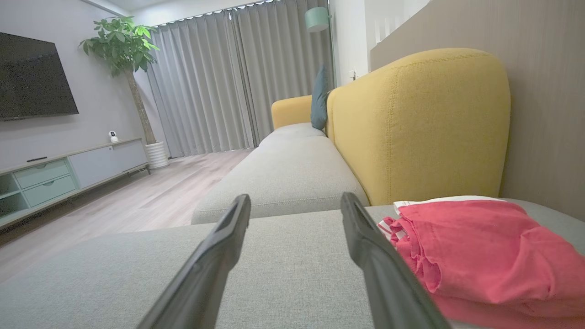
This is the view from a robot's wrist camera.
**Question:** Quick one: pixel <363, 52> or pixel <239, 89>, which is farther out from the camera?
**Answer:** pixel <239, 89>

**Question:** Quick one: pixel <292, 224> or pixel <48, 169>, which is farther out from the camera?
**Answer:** pixel <48, 169>

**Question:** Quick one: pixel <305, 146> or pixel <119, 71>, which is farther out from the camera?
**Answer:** pixel <119, 71>

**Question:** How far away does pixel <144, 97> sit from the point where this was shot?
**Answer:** 337 cm

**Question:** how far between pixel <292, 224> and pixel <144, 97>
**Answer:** 395 cm

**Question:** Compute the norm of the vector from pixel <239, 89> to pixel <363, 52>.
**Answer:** 235 cm

